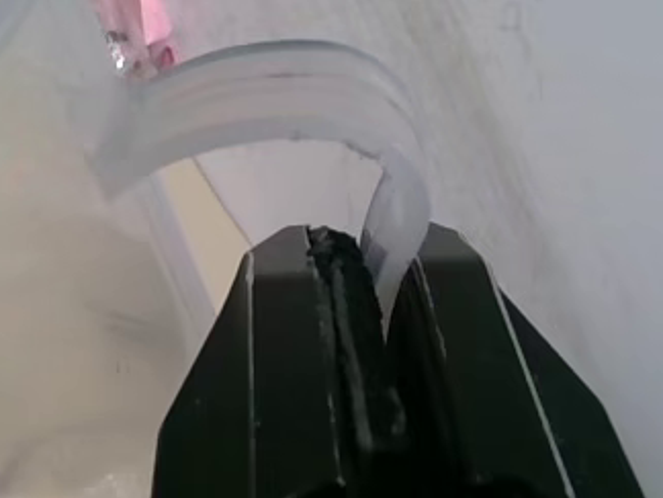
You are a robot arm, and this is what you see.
Report the depth value at the spot at (295, 281). I need it in inches. Leave out the unit.
2.8
the camera and the spot at (586, 37) more than 10 inches apart?
Yes.
From where this photo was taken, how far away is the spot at (506, 244)? I need it in inches. Leave out the unit.
27.5
how much behind the spot at (571, 402) is the spot at (465, 152)
I need it in inches. Leave out the unit.
23.1
So is the spot at (522, 249) further from the camera than 50 inches, would you say?
No.
How far away from the viewer does the spot at (606, 142) sit? I need it in inches. Leave out the unit.
25.3
